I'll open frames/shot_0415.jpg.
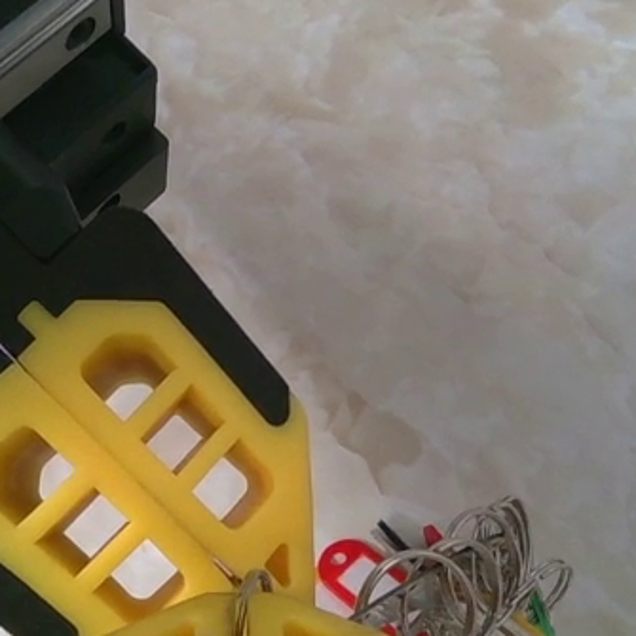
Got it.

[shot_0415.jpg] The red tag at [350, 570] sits 19.4 cm from the gripper's fingertips.
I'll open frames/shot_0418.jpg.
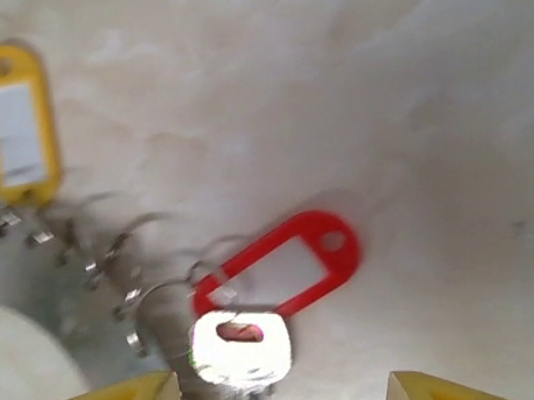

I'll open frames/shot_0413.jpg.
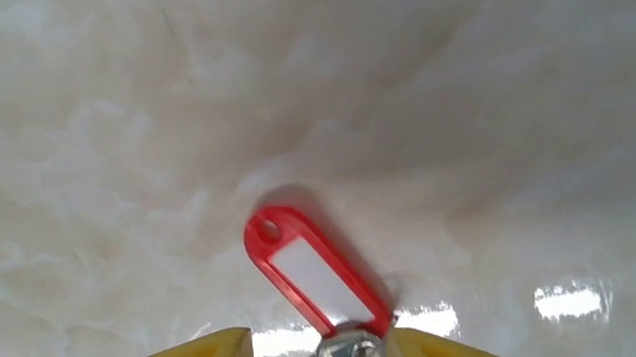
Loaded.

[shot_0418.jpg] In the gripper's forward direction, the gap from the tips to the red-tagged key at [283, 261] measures 5.2 cm.
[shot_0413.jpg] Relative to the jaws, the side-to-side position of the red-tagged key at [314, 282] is 0.1 cm to the left.
